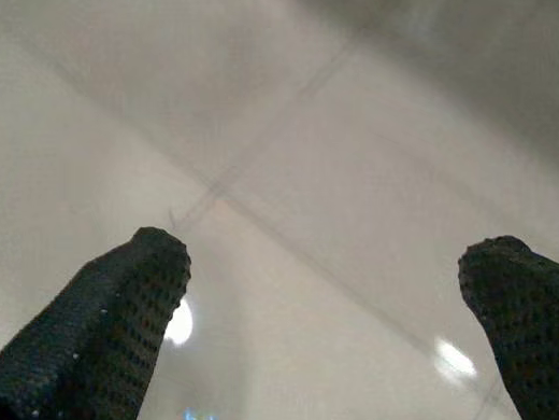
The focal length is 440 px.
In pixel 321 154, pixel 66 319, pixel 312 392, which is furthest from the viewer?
pixel 321 154

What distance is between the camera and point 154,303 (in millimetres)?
84

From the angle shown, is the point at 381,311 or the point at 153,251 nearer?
the point at 153,251

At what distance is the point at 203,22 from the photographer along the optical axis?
889 millimetres

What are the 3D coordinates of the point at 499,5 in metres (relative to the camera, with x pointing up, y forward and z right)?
(0.430, 0.890, 0.464)

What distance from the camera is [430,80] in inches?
33.03

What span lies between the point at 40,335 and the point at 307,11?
0.938 m

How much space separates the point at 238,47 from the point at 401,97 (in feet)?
1.112

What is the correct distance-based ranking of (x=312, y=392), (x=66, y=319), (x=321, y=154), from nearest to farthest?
(x=66, y=319) < (x=312, y=392) < (x=321, y=154)

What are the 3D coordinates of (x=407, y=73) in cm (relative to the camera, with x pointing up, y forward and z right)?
(26.9, 84.3, 25.3)

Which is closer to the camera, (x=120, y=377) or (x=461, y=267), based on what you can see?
(x=120, y=377)

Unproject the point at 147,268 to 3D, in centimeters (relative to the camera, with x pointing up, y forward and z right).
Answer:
(-1.1, 8.2, -2.5)

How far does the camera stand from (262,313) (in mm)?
672

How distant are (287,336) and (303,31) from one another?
1.960 ft

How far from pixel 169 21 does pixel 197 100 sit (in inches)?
7.89

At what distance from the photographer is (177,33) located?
34.58 inches

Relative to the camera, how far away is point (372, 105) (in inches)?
32.48

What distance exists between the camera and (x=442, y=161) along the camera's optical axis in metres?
0.795

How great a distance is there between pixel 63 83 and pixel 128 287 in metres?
0.883

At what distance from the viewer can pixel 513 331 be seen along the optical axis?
0.263 feet

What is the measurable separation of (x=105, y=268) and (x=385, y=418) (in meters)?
0.632

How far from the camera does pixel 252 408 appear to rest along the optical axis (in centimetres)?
62.0
